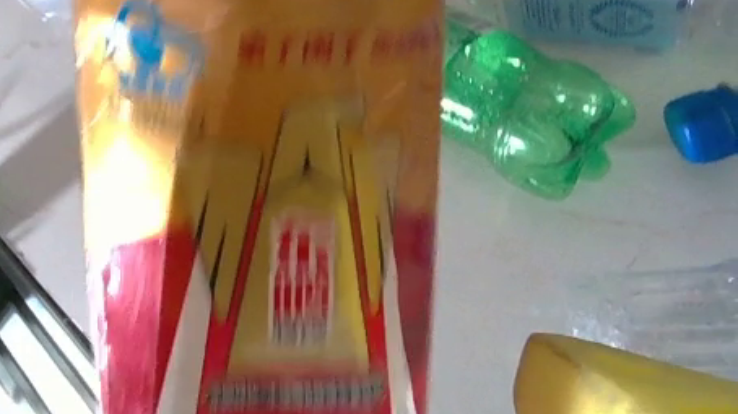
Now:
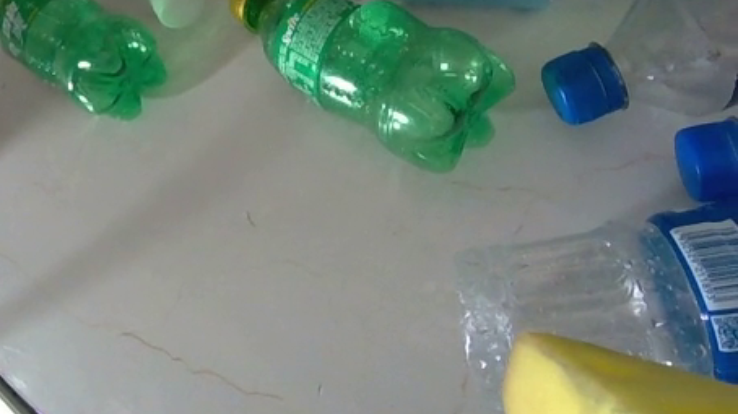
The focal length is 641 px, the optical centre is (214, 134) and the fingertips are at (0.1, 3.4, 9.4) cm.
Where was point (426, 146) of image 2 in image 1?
[540, 173]
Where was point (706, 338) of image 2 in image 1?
out of view
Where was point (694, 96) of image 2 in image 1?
out of view
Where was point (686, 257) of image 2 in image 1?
out of view
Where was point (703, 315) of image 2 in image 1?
out of view
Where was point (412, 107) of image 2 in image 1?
[529, 133]
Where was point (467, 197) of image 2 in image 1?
[579, 227]
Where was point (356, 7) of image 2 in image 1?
[477, 36]
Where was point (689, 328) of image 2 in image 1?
out of view
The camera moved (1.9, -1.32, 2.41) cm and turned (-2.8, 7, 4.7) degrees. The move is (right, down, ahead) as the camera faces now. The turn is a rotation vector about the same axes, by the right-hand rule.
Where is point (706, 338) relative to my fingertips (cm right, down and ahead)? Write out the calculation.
Same point in image 1: out of view, so can't triangulate
Estimated depth ~ 20.1 cm
Right of the camera ~ 15.6 cm
Down from the camera ~ 6.5 cm
Offset = (right, down, depth) - fingertips = (15.6, 6.5, 20.1) - (0.1, 3.4, 9.4) = (15.5, 3.1, 10.7) cm
Between the fingers? no
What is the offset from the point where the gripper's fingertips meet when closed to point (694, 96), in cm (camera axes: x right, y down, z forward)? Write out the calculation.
Same point in image 1: out of view, so can't triangulate
Estimated depth ~ 24.8 cm
Right of the camera ~ 18.8 cm
Down from the camera ~ -1.5 cm
Offset = (right, down, depth) - fingertips = (18.8, -1.5, 24.8) - (0.1, 3.4, 9.4) = (18.7, -4.9, 15.4) cm
Between the fingers? no
